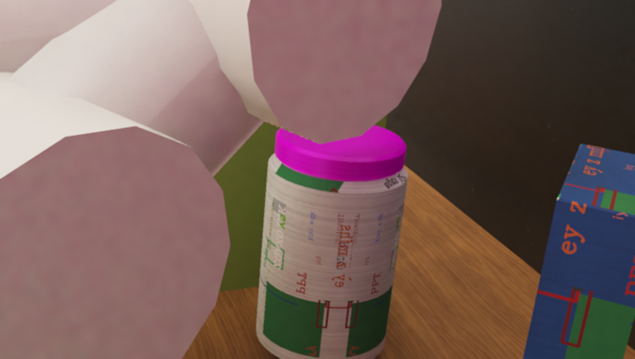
the jar at pixel x=330, y=244 depth (from camera) = 466mm.
the surface at x=223, y=281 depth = 585mm.
farther one between the surface at x=460, y=3 and the surface at x=251, y=301 = The surface at x=460, y=3.
farther from lens, the surface at x=449, y=14 or the surface at x=378, y=320 = The surface at x=449, y=14.
